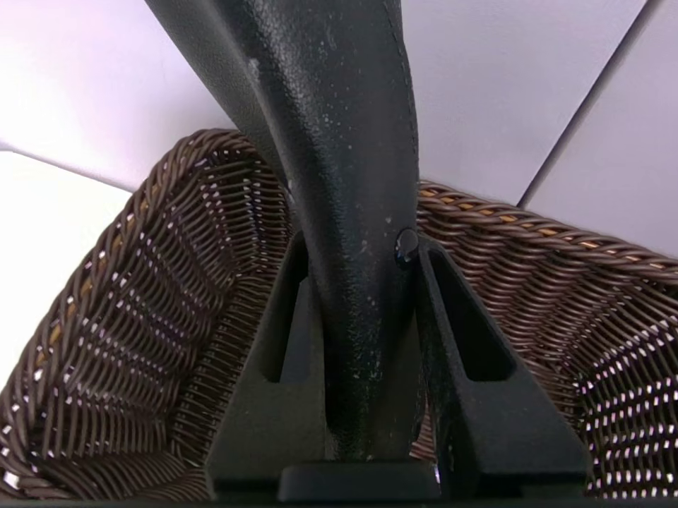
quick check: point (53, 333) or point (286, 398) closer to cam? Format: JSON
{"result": "point (286, 398)"}
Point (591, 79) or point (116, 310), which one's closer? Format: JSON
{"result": "point (591, 79)"}
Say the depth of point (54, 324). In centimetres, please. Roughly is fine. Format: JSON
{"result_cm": 19}
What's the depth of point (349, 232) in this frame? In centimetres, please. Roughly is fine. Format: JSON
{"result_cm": 9}
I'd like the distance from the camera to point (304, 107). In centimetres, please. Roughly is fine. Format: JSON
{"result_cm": 7}
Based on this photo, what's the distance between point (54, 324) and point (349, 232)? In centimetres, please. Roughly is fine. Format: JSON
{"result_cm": 16}
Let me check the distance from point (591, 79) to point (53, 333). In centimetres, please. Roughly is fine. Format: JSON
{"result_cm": 24}
